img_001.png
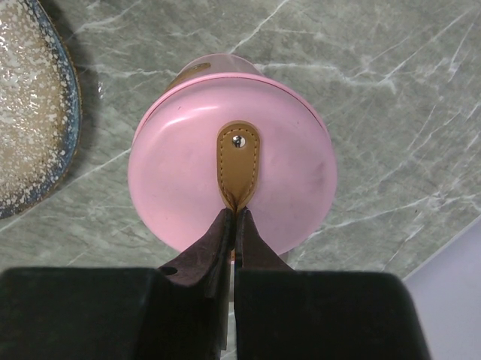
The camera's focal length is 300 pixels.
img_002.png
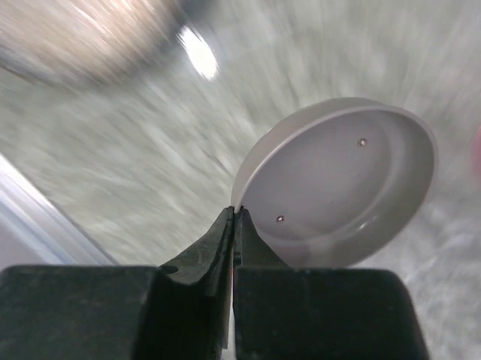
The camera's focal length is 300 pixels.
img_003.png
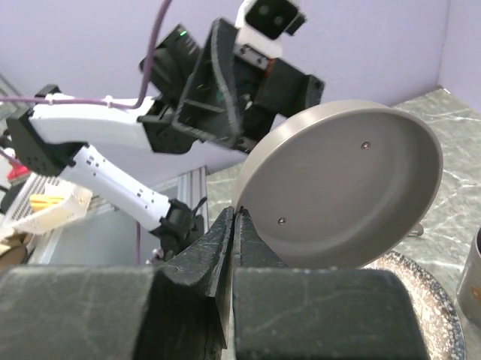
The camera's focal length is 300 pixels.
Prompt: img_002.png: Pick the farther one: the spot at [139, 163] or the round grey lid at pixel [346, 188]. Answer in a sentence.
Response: Of the spot at [139, 163] and the round grey lid at pixel [346, 188], the more distant from the viewpoint is the spot at [139, 163].

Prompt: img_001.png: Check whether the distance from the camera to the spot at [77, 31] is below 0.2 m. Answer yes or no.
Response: no

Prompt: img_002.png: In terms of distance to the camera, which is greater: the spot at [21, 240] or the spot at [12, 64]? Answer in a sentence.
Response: Between the spot at [21, 240] and the spot at [12, 64], the more distant from the lens is the spot at [21, 240].

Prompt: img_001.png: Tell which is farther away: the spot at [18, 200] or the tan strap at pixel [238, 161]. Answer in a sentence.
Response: Of the spot at [18, 200] and the tan strap at pixel [238, 161], the camera is farther from the spot at [18, 200].

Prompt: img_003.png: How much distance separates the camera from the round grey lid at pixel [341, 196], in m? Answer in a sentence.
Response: From where the picture was taken, the round grey lid at pixel [341, 196] is about 0.173 m away.

